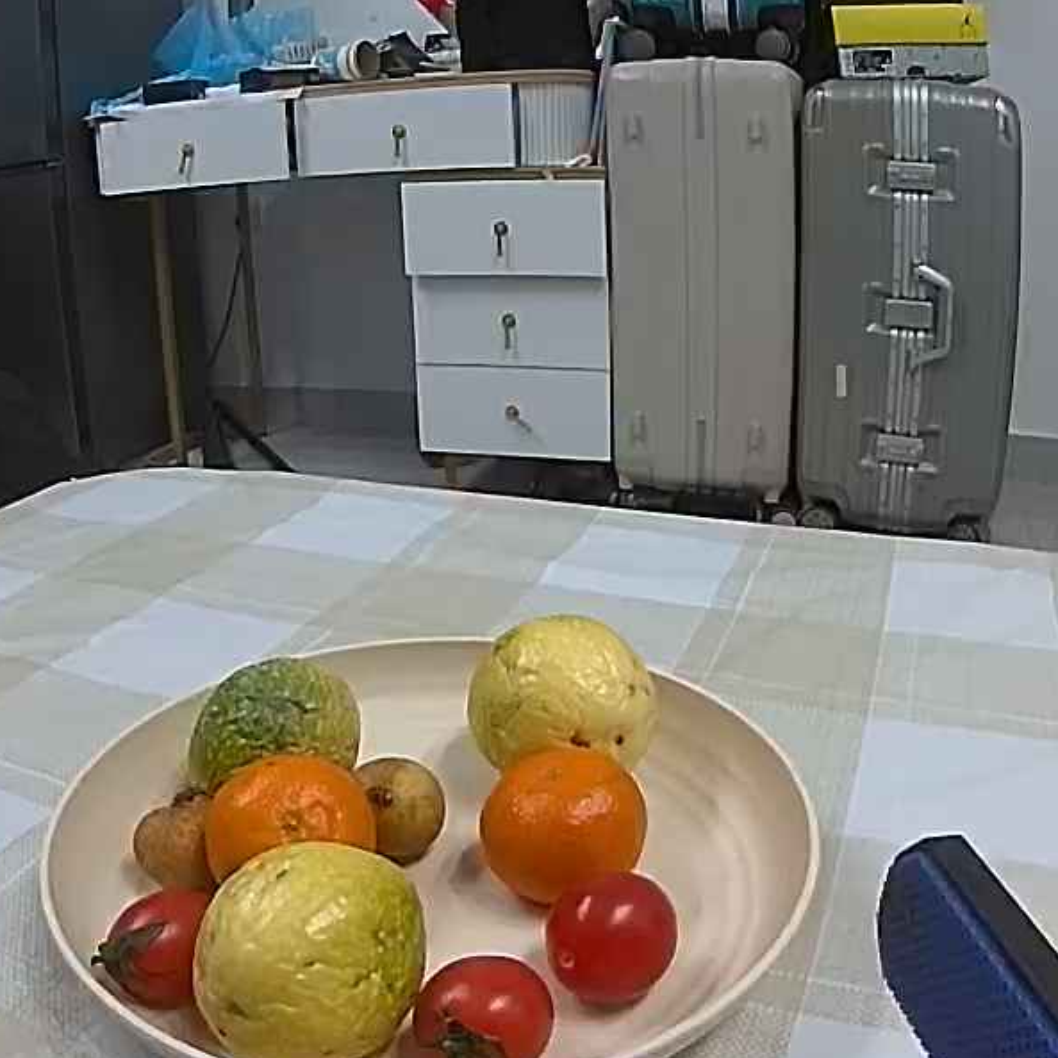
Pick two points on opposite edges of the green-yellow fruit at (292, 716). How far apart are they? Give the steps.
Physical size ≈ 4.7 cm
Opposite edges: (189, 737), (355, 705)
Size in pixels = sqrt((355 - 189)^2 + (737 - 705)^2) = 169 px
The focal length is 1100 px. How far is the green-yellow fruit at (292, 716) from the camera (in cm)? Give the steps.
Depth = focal length * physical size / size in pixels = 1100 * 4.7 / 169 = 30.6 cm
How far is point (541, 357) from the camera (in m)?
1.783
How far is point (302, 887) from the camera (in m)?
0.210
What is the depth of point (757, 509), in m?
1.730
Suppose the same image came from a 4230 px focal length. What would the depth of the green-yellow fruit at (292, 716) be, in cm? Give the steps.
Depth = focal length * physical size / size in pixels = 4230 * 4.7 / 169 = 117.6 cm
